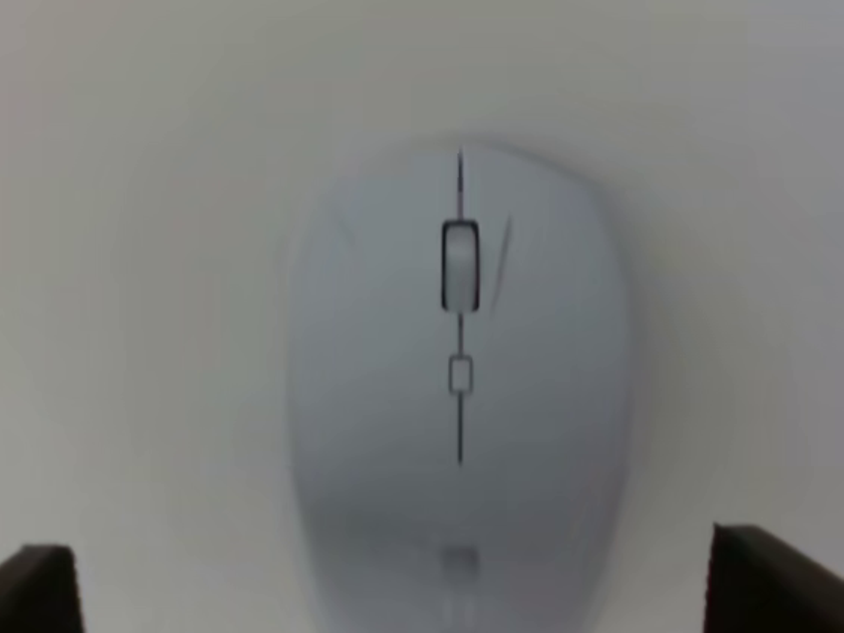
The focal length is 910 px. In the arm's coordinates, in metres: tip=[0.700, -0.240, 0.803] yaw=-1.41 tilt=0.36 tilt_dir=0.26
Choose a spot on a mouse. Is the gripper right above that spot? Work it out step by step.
Mouse: pixel (461, 438)
Where the gripper would land: (380, 497)
Gap right in the picture ~ 0.015 m
Gap up in the picture ~ 0.011 m
Picture right, in the arm's axes = (cos(yaw), sin(yaw)) = (cos(-1.41), sin(-1.41)) = (0.160, -0.987)
Picture up, in the arm's axes = (-sin(yaw), cos(yaw)) = (0.987, 0.160)
Move = gap right * picture right + gap up * picture up = 0.015 * (0.160, -0.987) + 0.011 * (0.987, 0.160) = (0.013, -0.013) m
Target = tip + move = (0.700, -0.240) + (0.013, -0.013) = (0.713, -0.253) m
Distance to move = sqrt(0.013**2 + (-0.013)**2) = 0.018 m
Lined up (within 0.02 m)? 0.018 < 0.02, so yes
